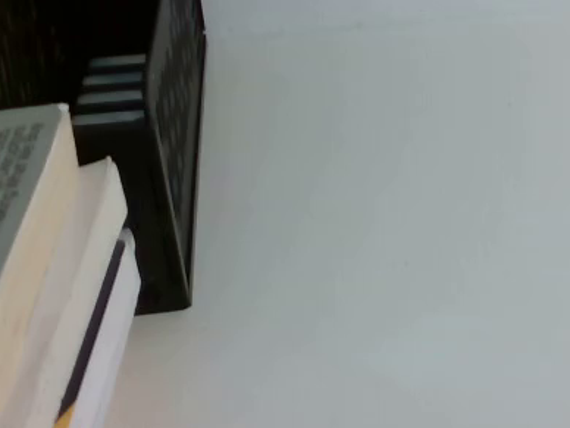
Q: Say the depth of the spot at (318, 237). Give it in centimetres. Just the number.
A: 40.3
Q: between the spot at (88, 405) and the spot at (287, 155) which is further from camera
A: spot at (287, 155)
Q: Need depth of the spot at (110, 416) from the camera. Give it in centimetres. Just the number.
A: 32.9
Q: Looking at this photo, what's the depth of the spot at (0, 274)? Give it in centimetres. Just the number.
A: 21.8
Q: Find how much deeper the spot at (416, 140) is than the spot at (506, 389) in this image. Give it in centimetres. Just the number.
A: 13.9
